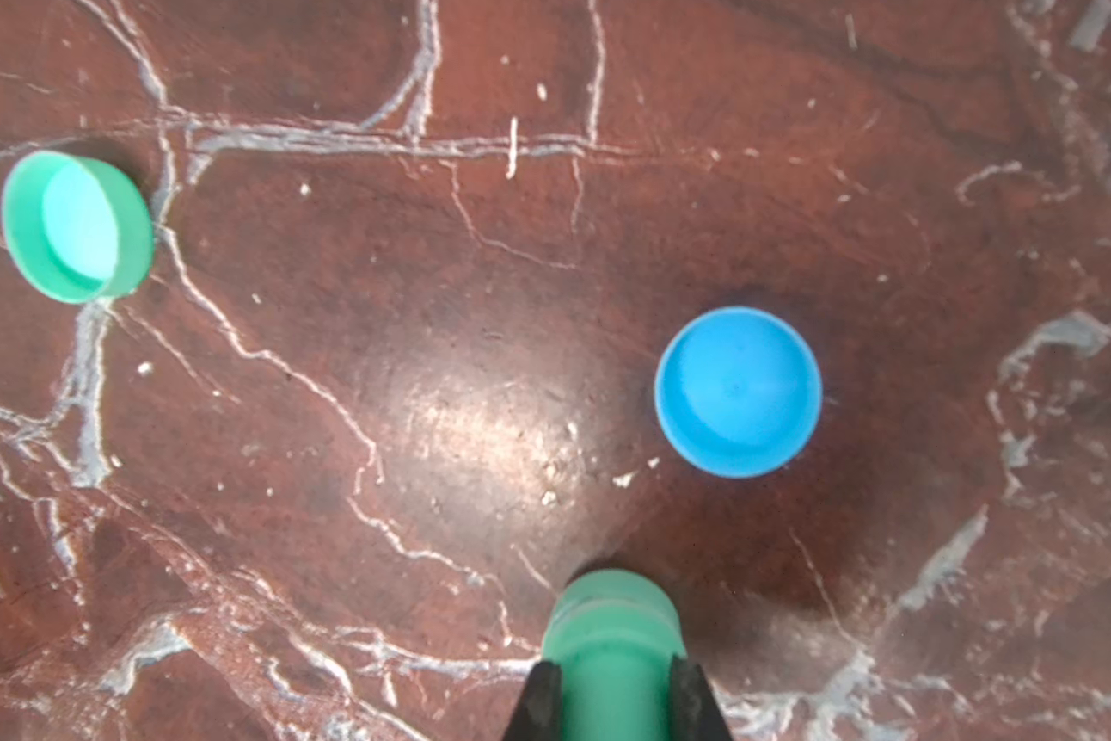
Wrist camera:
<question>If this photo were mirrored by mistake, on which side of the green cap near (77, 225) would the rounded teal handle near (616, 631) appear, right or left?
[1] left
[2] right</question>
<answer>1</answer>
<question>Scanning the image column by column from left to right, which do you reach first, the blue cap near (737, 379) or the green cap near (77, 225)?
[1] the blue cap
[2] the green cap</question>
<answer>2</answer>
